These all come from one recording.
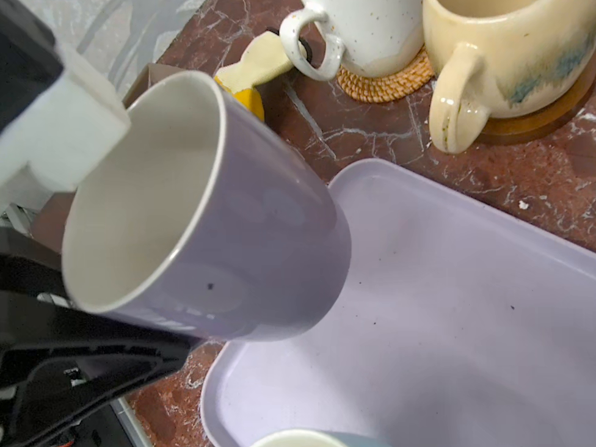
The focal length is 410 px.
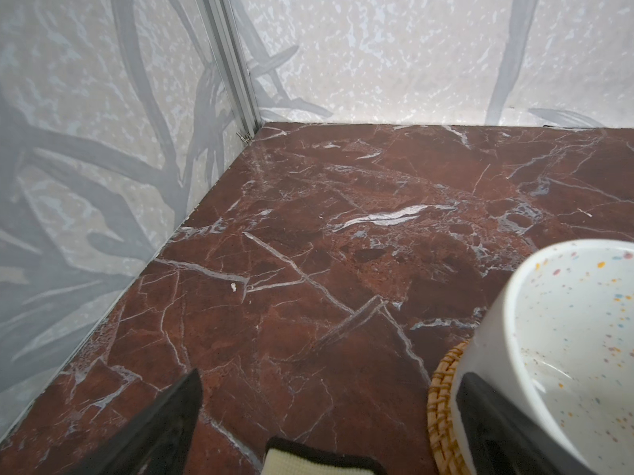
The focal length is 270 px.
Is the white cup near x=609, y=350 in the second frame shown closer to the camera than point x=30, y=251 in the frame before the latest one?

Yes.

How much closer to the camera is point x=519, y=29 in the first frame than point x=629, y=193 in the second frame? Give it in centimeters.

4.1

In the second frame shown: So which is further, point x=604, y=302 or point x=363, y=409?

point x=363, y=409

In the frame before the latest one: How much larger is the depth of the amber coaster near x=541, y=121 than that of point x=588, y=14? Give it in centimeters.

5.3

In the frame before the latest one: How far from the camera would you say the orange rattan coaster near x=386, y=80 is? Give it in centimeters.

34.8

